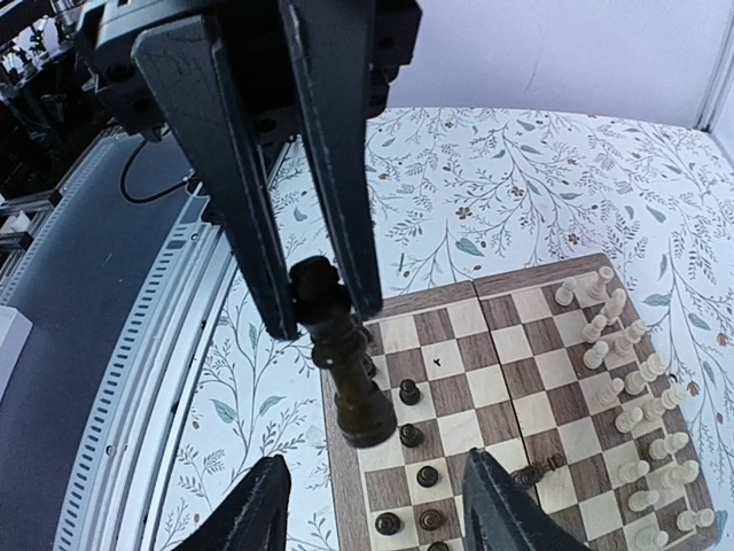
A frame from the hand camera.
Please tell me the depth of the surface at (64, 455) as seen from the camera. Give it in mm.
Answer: 307 mm
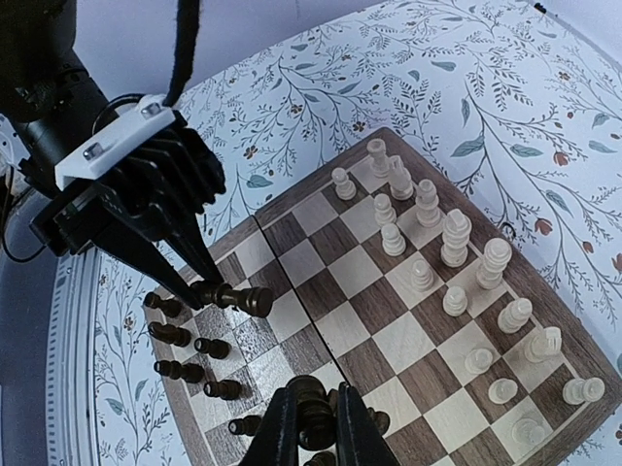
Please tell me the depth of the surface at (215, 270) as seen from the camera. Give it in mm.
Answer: 191 mm
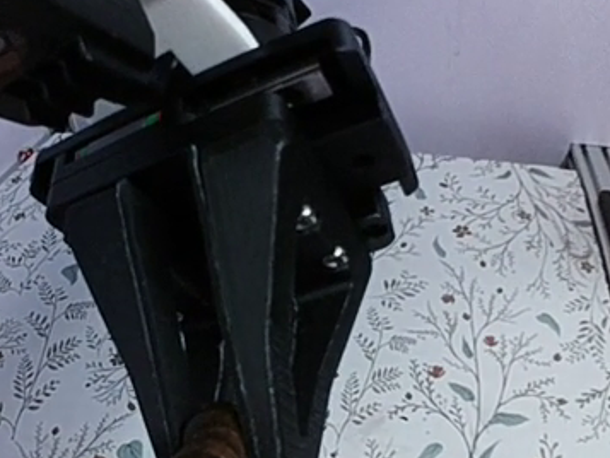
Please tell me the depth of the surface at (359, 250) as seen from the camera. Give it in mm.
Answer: 164 mm
